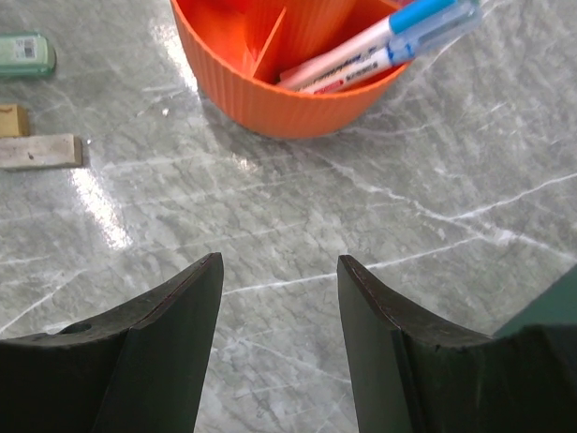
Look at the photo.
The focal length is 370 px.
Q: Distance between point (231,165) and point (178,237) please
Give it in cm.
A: 6.6 centimetres
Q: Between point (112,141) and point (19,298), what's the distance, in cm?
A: 12.7 centimetres
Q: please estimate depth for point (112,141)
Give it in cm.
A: 26.6 centimetres
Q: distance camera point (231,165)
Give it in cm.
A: 27.5 centimetres
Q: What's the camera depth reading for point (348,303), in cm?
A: 11.8 centimetres
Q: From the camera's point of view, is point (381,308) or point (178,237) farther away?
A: point (178,237)
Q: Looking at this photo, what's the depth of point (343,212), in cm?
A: 28.3 centimetres
